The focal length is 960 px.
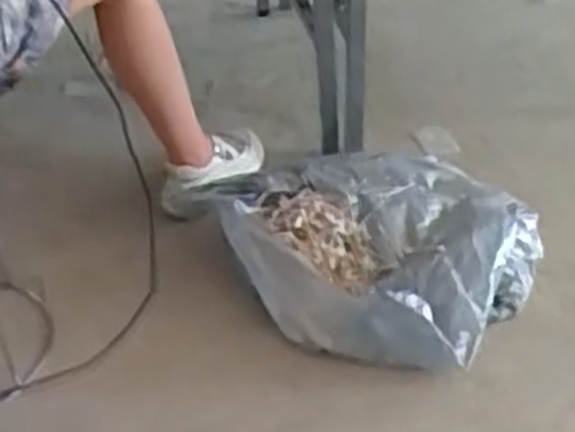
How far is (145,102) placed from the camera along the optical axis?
5.274 ft

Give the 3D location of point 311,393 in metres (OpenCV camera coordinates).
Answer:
(0.034, 0.255, 1.381)

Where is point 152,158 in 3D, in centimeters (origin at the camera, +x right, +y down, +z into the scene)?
(-23.1, -9.9, 168.9)

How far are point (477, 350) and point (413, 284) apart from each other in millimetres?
152

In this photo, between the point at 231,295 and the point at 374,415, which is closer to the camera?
the point at 374,415

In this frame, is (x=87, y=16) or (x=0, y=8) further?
(x=87, y=16)

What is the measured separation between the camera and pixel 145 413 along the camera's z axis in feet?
4.478

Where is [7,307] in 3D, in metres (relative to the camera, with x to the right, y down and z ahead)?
(-0.427, 0.141, 1.516)

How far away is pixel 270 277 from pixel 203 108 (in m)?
0.752

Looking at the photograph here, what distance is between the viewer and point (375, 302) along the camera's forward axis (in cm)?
137.0

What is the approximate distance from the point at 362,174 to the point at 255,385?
16.15 inches

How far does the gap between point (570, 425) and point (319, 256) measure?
1.444 feet

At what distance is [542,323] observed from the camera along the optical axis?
1410 millimetres

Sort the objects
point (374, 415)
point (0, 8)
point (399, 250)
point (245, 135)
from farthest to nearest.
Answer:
point (245, 135), point (399, 250), point (374, 415), point (0, 8)

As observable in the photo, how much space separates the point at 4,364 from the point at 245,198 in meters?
0.439

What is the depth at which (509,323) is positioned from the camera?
4.655 ft

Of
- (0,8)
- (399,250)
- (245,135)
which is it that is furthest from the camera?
(245,135)

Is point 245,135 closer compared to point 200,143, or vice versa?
point 200,143

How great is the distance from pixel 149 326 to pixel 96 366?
0.342 ft

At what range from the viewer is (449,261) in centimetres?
139.6

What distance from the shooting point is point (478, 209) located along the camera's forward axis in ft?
4.902

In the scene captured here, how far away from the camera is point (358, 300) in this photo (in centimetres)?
140.4

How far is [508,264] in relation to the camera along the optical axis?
1414 millimetres
